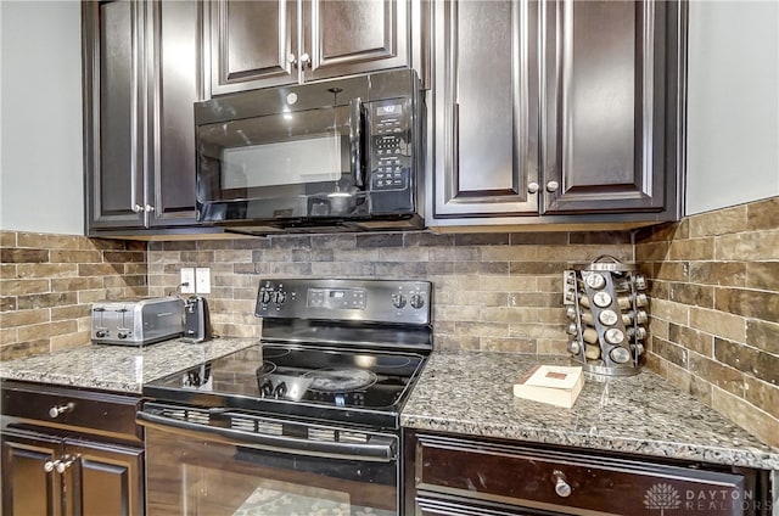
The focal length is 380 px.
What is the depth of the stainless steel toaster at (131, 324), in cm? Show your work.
Endpoints: (91, 326), (184, 319)
True size: about 40.1 cm
Size in pixels = sqrt((184 - 91)^2 + (326 - 319)^2) = 93 px
Distance = focal length * true size / size in pixels = 380 * 40.1 / 93 = 163.8 cm
